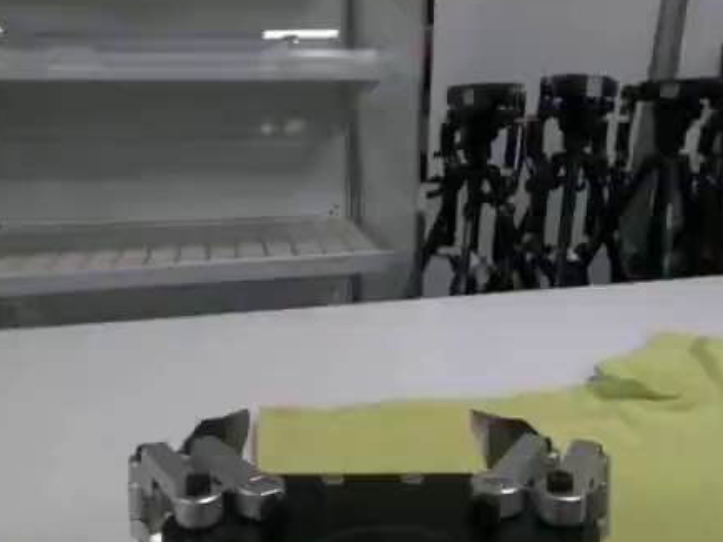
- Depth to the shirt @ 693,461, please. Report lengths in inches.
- That's 13.9 in.
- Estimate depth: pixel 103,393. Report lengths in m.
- 0.423 m.
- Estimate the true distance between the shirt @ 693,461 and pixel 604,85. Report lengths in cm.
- Around 118.0 cm.
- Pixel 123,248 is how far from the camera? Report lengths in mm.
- 1100 mm, roughly.
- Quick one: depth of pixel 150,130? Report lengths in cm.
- Approximately 124.8 cm.
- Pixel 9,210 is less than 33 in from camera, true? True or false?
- false
